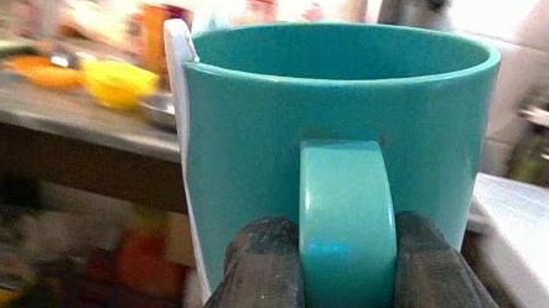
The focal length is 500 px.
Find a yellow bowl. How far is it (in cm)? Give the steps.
Location: (118, 85)
Opposite edges: (86, 85), (156, 85)
Size in pixels = 156 - 86 = 70 px
Real size ≈ 10.3 cm
Depth = focal length · real size / size in pixels = 500 · 10.3 / 70 = 73.6 cm
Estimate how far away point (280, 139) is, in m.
0.10
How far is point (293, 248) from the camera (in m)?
0.08
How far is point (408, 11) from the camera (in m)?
0.94
